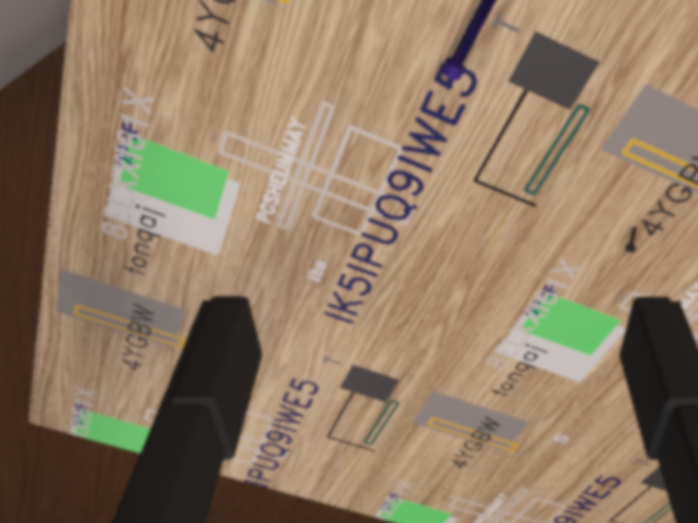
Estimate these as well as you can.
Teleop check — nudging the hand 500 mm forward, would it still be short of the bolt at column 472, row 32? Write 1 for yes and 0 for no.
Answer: 0
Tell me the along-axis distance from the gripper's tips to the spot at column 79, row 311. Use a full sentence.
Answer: The approach depth from the fingertips to the spot at column 79, row 311 is about 242 mm.
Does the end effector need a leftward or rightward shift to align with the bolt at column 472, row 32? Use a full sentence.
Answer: Horizontally, the bolt at column 472, row 32 is offset from the gripper to the right.
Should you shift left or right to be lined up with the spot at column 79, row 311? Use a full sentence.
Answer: With the gripper as reference, the spot at column 79, row 311 sits to the left.
